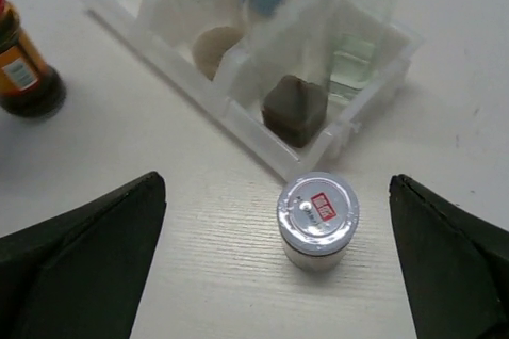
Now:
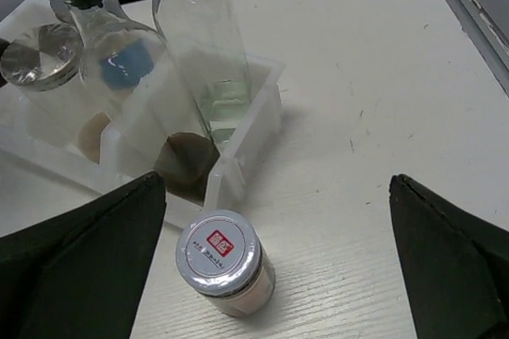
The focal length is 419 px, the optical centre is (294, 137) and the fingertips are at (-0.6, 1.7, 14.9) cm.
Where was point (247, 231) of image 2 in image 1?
[352, 205]
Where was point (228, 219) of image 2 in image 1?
[338, 187]
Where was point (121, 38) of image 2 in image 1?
out of view
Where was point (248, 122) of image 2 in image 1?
[372, 89]
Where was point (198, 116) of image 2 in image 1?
[324, 66]
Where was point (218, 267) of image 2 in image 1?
[317, 229]
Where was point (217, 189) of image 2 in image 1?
[325, 147]
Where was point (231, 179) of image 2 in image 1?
[339, 141]
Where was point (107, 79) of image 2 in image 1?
[261, 8]
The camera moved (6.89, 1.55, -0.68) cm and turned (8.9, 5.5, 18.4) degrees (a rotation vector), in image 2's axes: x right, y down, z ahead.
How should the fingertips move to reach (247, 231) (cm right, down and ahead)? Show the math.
In image 1: (352, 205)
Lens distortion: small
Corrected for the turn = (352, 205) rotated by (-8.9, -5.5, -18.4) degrees = (343, 256)
Shift in x = 343 - 247 = 96 px
Pixels from centre = 343 - 294 = 49 px
Depth = (focal length × move right - pixels from centre × move ahead) / shift = (419 × 6.89 - 49 × (-0.68)) / 96 = (2886.91 - (-33.32)) / 96 = 2920.23 / 96 = 30.4 cm
Right of the camera = (x - centre x) × depth / focal length = (247 - 294) × 30.4 / 419 = -3.4 cm
Down from the camera = (y - centre y) × depth / focal length = (231 - 137) × 30.4 / 419 = 6.8 cm
From the fingertips = (right, down, depth) - fingertips = (-3.4, 6.8, 30.4) - (-0.6, 1.7, 14.9) = (-2.8, 5.1, 15.5) cm
If I closed now, would that point be between the fingertips? no
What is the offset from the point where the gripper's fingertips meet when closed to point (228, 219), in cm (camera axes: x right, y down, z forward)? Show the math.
In image 1: (338, 187)
Lens distortion: small
Corrected for the turn = (338, 187) rotated by (-8.9, -5.5, -18.4) degrees = (323, 243)
Shift in x = 323 - 228 = 95 px
Pixels from centre = 323 - 294 = 29 px
Depth = (focal length × move right - pixels from centre × move ahead) / shift = (419 × 6.89 - 29 × (-0.68)) / 95 = (2886.91 - (-19.72)) / 95 = 2906.63 / 95 = 30.6 cm
Right of the camera = (x - centre x) × depth / focal length = (228 - 294) × 30.6 / 419 = -4.8 cm
Down from the camera = (y - centre y) × depth / focal length = (219 - 137) × 30.6 / 419 = 6.0 cm
From the fingertips = (right, down, depth) - fingertips = (-4.8, 6.0, 30.6) - (-0.6, 1.7, 14.9) = (-4.2, 4.3, 15.7) cm
If I closed now, would that point be between the fingertips? no
